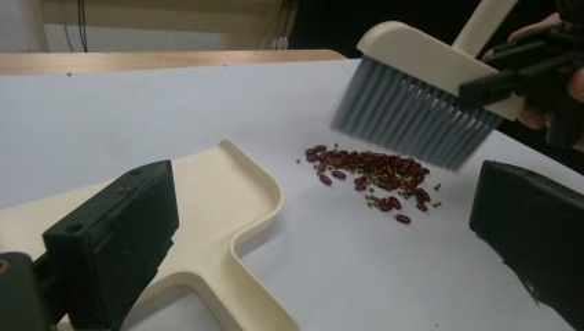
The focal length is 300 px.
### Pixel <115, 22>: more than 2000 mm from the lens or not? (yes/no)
no

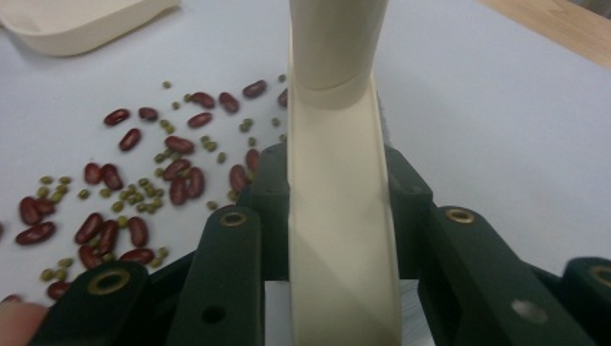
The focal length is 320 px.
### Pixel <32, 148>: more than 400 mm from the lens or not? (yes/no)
no

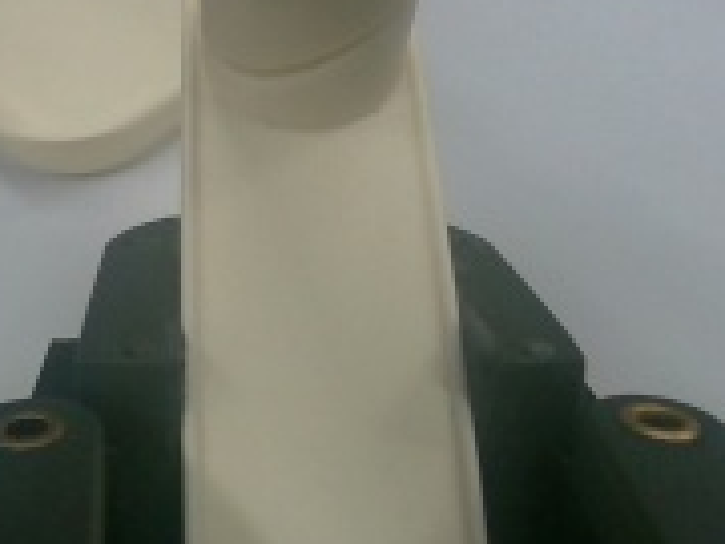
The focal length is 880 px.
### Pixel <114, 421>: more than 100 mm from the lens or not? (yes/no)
no

